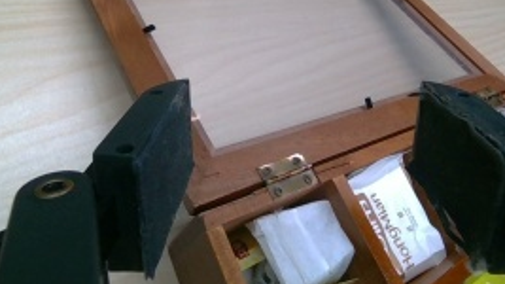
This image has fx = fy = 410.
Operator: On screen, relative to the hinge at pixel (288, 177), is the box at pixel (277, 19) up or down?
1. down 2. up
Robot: 2.
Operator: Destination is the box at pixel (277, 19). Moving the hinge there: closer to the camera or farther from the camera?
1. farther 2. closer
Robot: 1.
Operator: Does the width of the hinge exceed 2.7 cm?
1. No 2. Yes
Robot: 1.
